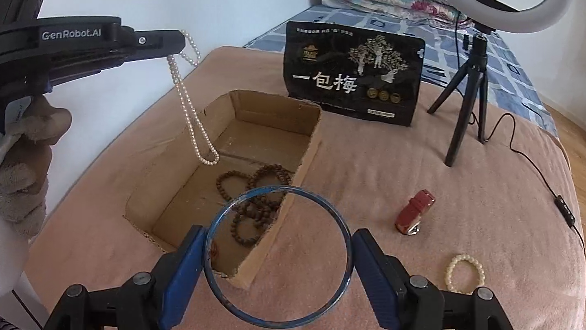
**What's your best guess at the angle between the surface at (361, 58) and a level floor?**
80 deg

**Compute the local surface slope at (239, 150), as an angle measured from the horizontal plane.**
2 deg

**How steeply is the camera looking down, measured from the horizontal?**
49 deg

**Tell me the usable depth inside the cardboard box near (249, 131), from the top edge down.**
56 mm

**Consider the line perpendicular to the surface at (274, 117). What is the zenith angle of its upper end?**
80 deg

